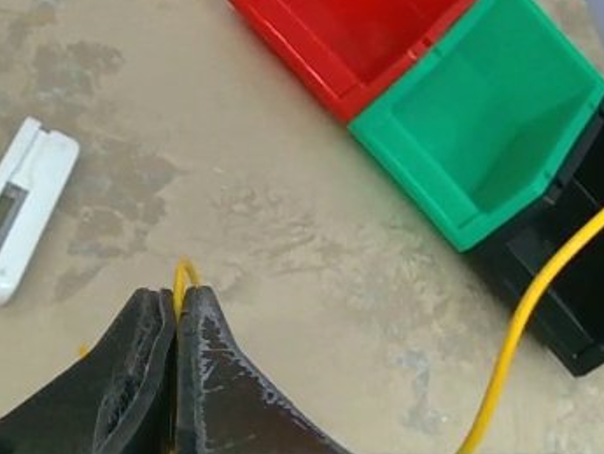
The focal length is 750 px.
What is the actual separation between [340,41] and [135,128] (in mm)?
195

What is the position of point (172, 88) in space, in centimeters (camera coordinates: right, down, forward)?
(-8.8, -9.3, 49.8)

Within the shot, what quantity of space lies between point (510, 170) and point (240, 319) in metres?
0.243

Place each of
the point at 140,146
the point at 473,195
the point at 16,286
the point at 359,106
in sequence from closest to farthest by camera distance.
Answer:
the point at 16,286
the point at 140,146
the point at 359,106
the point at 473,195

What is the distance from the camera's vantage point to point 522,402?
56.2 cm

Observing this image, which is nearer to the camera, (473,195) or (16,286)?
(16,286)

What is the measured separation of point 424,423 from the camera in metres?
0.515

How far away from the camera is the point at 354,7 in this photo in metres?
0.606

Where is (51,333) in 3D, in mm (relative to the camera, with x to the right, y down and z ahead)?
(-139, 59, 409)

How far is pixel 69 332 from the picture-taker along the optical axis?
415 mm

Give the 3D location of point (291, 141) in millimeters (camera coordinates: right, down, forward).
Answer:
(-9, -61, 533)

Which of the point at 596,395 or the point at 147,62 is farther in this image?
the point at 596,395

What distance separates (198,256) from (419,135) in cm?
21.6

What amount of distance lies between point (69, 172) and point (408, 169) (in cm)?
23.1

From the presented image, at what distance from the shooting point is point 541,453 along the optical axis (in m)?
0.557

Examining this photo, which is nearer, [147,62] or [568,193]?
[147,62]

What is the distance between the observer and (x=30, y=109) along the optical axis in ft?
1.450

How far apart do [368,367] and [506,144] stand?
0.788 feet

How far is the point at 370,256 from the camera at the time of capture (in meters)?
0.536

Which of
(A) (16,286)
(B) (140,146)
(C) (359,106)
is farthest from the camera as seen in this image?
(C) (359,106)

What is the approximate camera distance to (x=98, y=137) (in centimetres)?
45.9

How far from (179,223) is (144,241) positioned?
0.027 meters

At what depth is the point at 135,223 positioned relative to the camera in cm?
45.4
